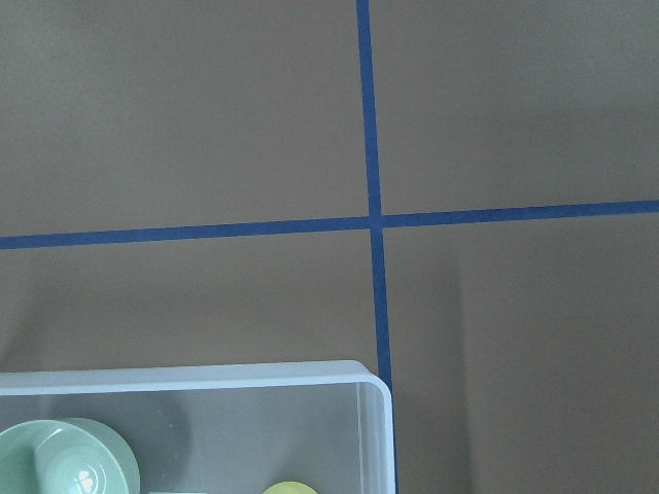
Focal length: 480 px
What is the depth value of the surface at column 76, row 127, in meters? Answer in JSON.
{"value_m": 0.386}
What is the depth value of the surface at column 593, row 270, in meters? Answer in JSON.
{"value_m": 0.369}
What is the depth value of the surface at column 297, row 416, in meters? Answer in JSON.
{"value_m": 0.369}
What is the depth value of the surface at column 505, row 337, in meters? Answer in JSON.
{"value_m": 0.368}
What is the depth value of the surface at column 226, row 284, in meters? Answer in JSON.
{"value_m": 0.376}
